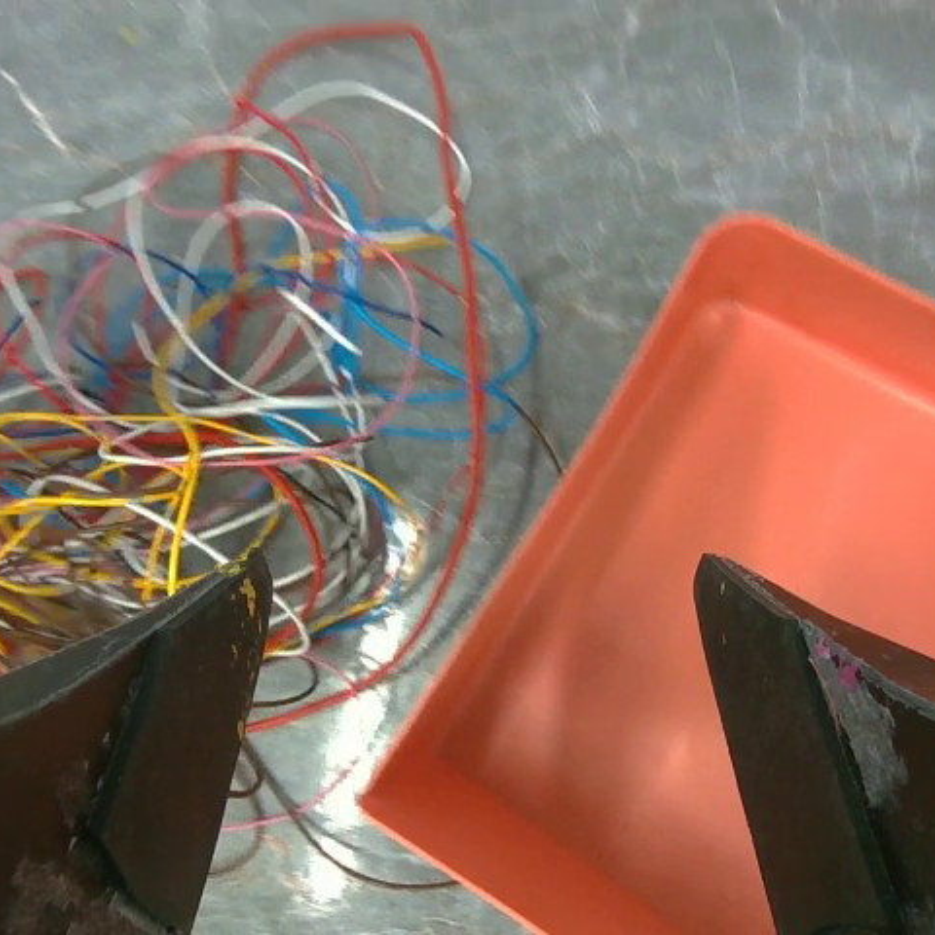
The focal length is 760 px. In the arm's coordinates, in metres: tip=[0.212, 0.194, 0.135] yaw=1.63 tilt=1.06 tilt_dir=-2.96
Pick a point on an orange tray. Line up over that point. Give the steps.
Orange tray: pixel (817, 427)
Where the gripper would land: (558, 590)
Gap right in the image ≈ 0.089 m
Gap up in the image ≈ 0.053 m
Image right, in the arm's axes = (cos(yaw), sin(yaw)) = (cos(1.63), sin(1.63)) = (-0.059, 0.998)
Image up, in the arm's axes = (-sin(yaw), cos(yaw)) = (-0.998, -0.059)
Move = gap right · image right + gap up · image up = 0.089 · (-0.059, 0.998) + 0.053 · (-0.998, -0.059) = (-0.058, 0.086) m
New position = tip + move = (0.212, 0.194) + (-0.058, 0.086) = (0.154, 0.280) m
Distance to move = √((-0.058)² + 0.086²) = 0.104 m
Lined up before moving (within 0.02 m)? 0.104 ≥ 0.02, so no
